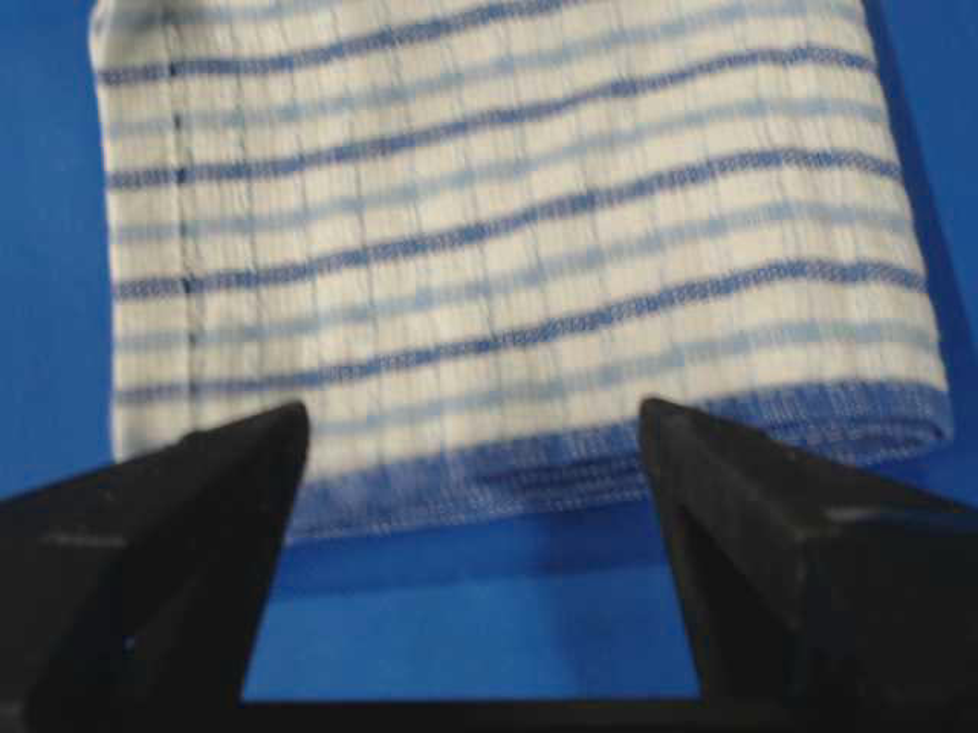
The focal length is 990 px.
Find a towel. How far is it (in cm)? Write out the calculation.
Location: (463, 225)
Endpoints: (111, 276), (912, 230)
Apparent span = √((912 − 111)² + (276 − 230)²) = 802 px
Real span ≈ 17.3 cm
Distance = focal length × real span ÷ apparent span = 990 × 17.3 ÷ 802 = 21.4 cm
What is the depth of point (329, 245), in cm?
22.5
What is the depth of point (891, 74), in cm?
23.3
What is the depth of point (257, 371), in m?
0.218
